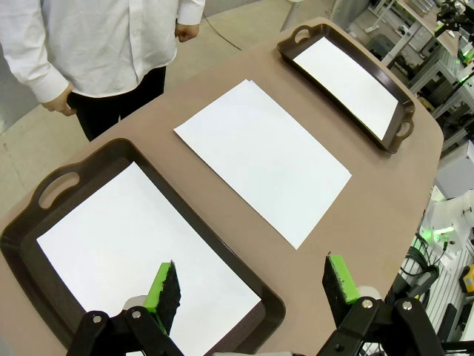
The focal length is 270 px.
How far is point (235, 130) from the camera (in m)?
0.50
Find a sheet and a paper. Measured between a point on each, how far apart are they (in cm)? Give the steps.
Sheet: pixel (367, 99), depth ≈ 63.9 cm
Paper: pixel (249, 140), depth ≈ 49.7 cm
Gap in the image plane ≈ 35.9 cm
Depth gap = 63.9 - 49.7 = 14.2 cm
Distance = √(gap in the image plane² + depth gap²) = √(35.9² + 14.2²) = 38.6 cm
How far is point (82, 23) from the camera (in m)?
0.39
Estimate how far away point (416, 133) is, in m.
0.67
